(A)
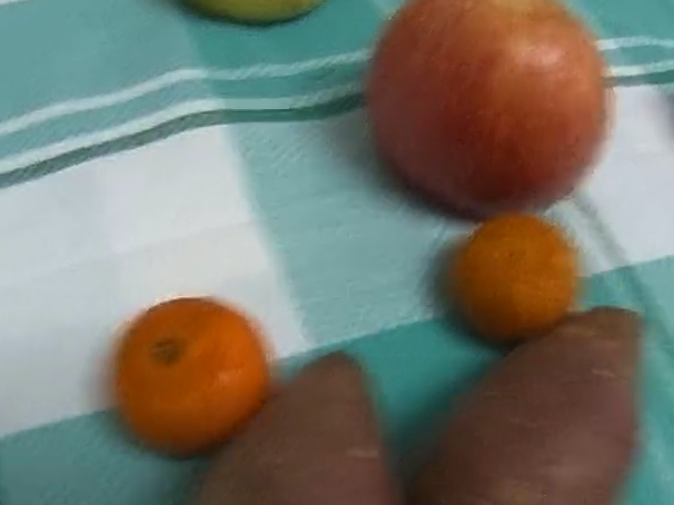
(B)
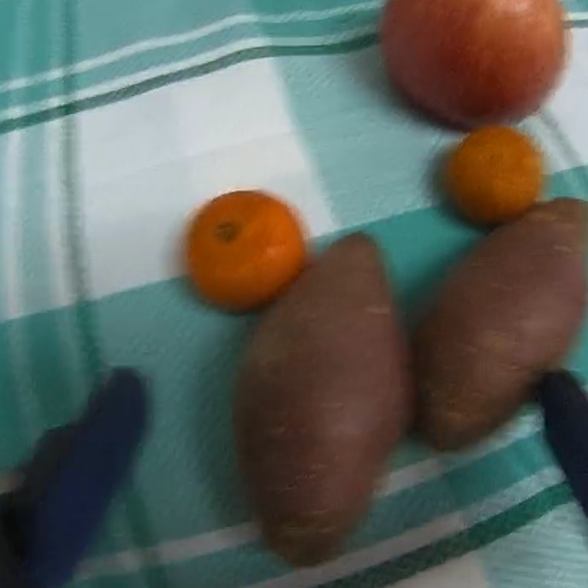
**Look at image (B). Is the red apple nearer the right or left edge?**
right

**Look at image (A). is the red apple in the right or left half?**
right

